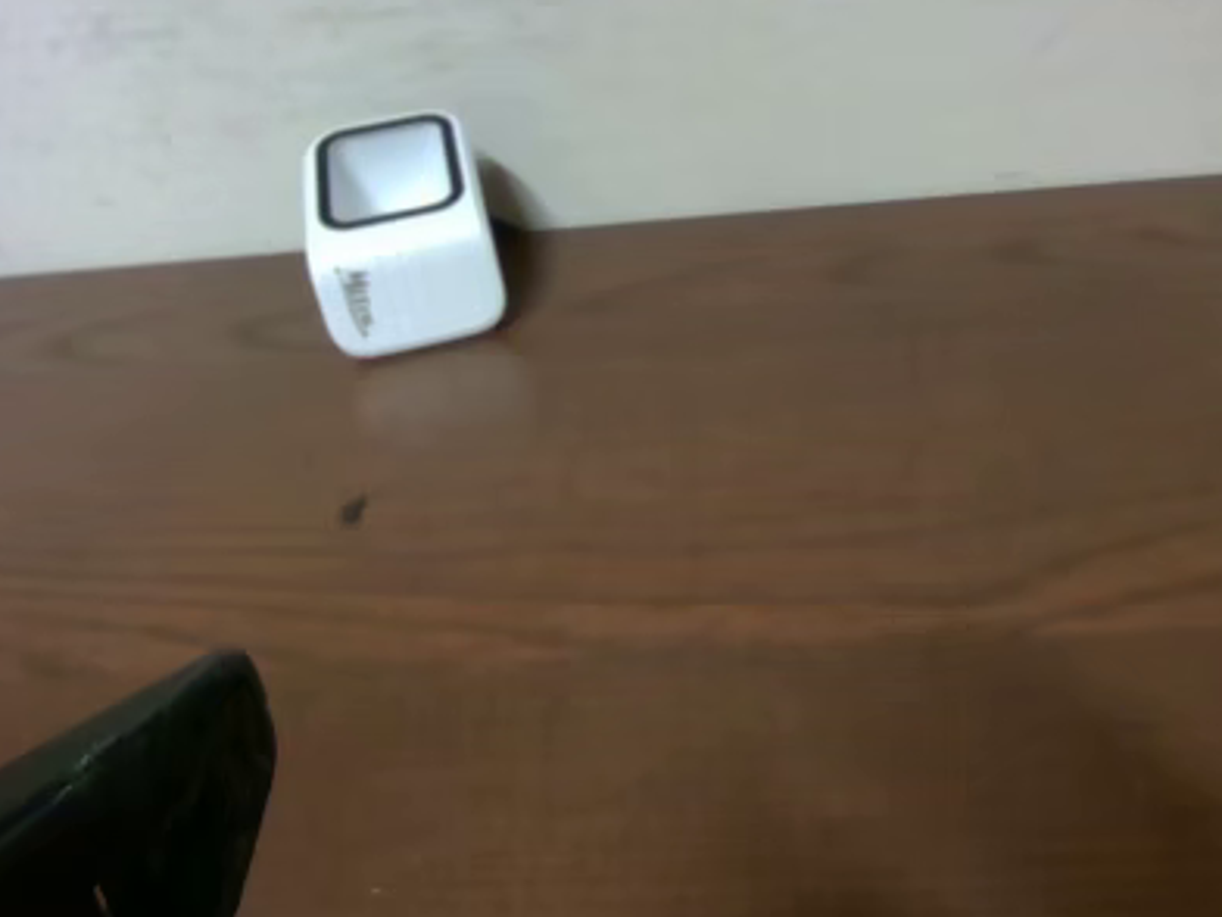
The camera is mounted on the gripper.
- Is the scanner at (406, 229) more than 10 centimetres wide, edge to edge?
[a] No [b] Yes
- [a] No
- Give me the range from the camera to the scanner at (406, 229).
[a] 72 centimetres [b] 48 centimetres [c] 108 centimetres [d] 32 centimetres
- [b] 48 centimetres
